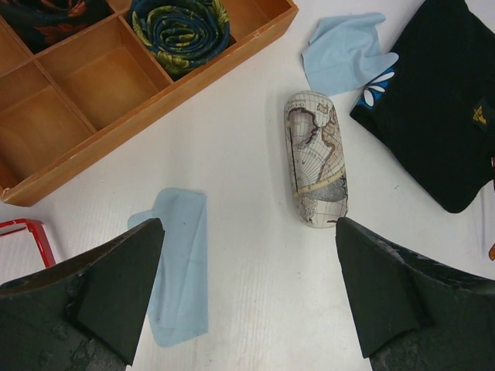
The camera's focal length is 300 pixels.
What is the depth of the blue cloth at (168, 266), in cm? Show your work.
Actual span ≈ 15.6 cm
Endpoints: (166, 188), (171, 345)
Span in the image = √((171 - 166)² + (345 - 188)²) = 157 px
Depth = focal length · actual span / span in the image = 300 · 15.6 / 157 = 29.8 cm
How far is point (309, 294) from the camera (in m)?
0.341
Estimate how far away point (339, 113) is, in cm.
38.6
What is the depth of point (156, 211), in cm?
30.8
